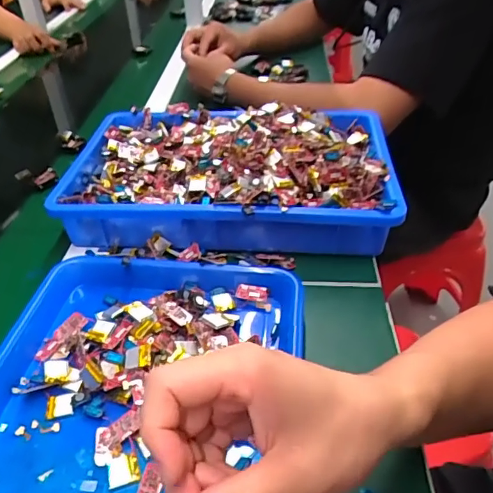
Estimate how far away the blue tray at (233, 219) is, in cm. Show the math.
Edge pixels: (47, 197), (404, 197)
Physical size ≈ 43.6 cm
Apparent size = 404 − 47 = 357 px
Focal length ≈ 490 px
Depth = focal length × physical size ÷ apparent size = 490 × 43.6 ÷ 357 = 59.8 cm
